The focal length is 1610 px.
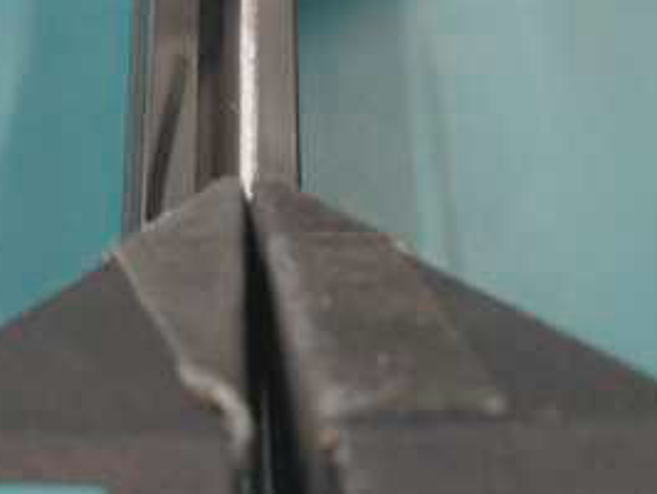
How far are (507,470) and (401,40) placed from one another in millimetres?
186

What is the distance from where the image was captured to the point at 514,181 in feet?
0.824

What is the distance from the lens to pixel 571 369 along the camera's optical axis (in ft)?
0.306

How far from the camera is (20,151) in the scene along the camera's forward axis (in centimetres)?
23.1

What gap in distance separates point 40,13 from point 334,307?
15.2cm

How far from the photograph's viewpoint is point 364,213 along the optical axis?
240 mm

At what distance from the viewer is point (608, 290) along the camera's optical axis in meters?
0.244

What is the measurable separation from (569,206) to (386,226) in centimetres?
3.1

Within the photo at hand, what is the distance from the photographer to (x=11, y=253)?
221 millimetres

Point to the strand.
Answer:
(250, 70)

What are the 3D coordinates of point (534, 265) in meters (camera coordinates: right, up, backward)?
(0.031, -0.003, -0.243)

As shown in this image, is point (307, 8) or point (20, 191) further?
point (307, 8)

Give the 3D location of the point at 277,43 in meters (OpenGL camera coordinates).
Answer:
(-0.006, 0.026, -0.204)

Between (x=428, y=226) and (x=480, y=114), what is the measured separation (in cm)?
2.5

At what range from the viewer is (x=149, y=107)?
19.6 centimetres

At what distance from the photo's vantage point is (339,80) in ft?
0.831
